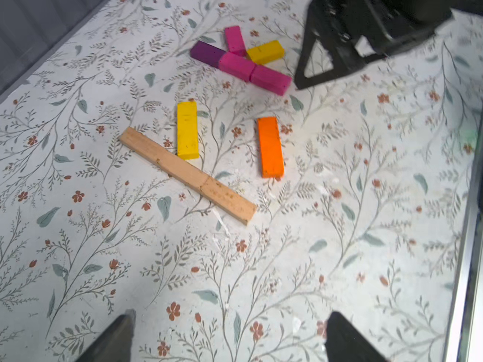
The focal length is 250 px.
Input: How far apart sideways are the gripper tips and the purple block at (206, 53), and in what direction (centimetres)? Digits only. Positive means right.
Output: -3.6
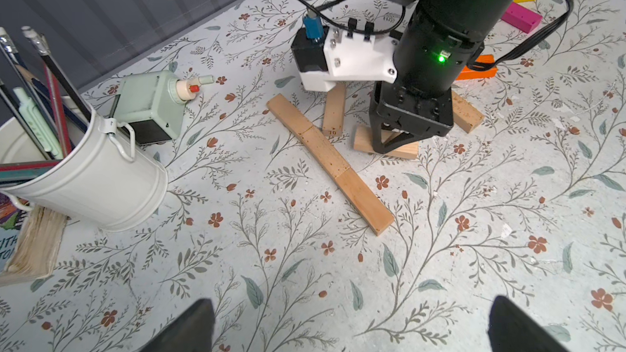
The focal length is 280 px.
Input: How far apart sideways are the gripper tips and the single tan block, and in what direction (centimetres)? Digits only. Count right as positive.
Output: -2.1
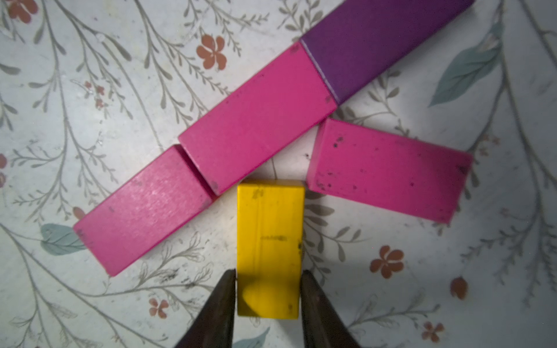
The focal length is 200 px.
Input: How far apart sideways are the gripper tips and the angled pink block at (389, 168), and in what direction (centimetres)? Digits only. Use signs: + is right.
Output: 4.8
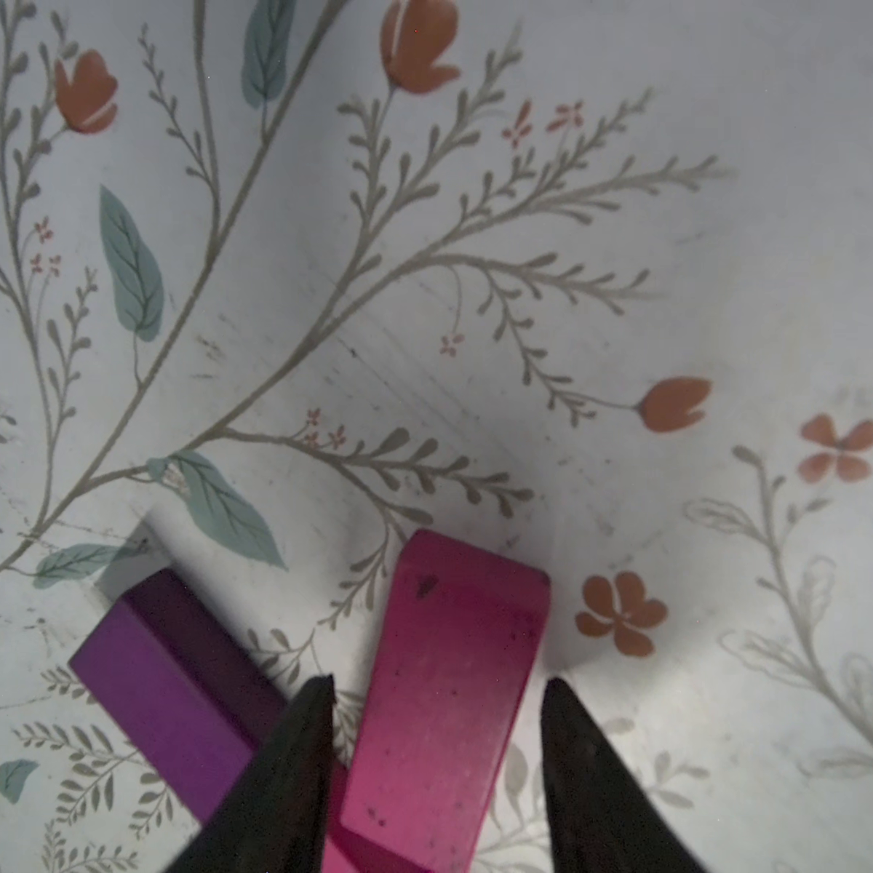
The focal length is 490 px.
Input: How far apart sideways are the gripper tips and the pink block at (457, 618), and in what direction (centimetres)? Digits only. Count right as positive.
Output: 0.3
